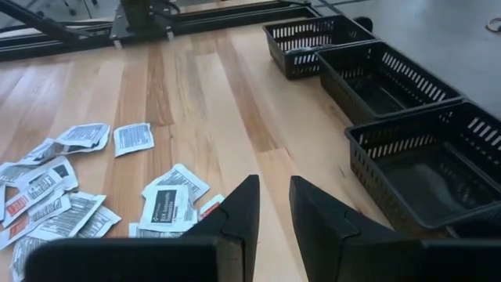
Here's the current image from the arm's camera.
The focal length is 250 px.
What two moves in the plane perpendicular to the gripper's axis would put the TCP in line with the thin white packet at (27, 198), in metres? 0.248 metres to the left; 0.094 metres down
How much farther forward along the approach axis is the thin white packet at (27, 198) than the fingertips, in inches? 5.2 inches
